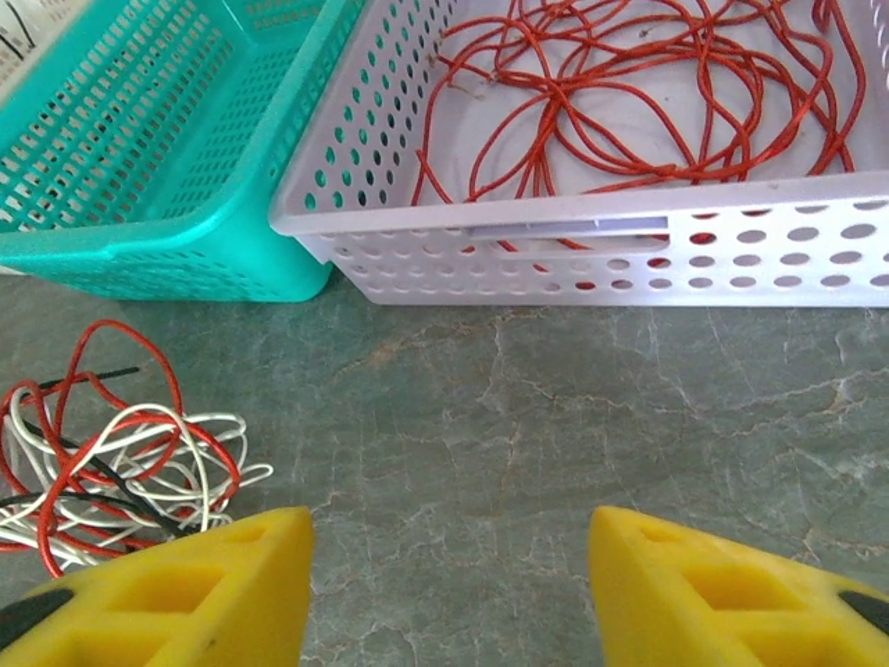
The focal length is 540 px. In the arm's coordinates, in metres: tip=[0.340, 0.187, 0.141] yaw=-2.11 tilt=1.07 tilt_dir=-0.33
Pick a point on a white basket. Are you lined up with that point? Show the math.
White basket: pixel (800, 242)
Spot straight below the gripper: (577, 608)
Gap right in the picture ~ 0.096 m
Gap up in the picture ~ 0.097 m
Picture right, in the arm's axes = (cos(yaw), sin(yaw)) = (cos(-2.11), sin(-2.11)) = (-0.513, -0.858)
Picture up, in the arm's axes = (-sin(yaw), cos(yaw)) = (0.858, -0.513)
Move = gap right * picture right + gap up * picture up = 0.096 * (-0.513, -0.858) + 0.097 * (0.858, -0.513) = (0.034, -0.132) m
Target = tip + move = (0.340, 0.187) + (0.034, -0.132) = (0.374, 0.055) m
Length of the move = sqrt(0.034**2 + (-0.132)**2) = 0.136 m
Lined up (within 0.02 m)? 0.136 >= 0.02, so no
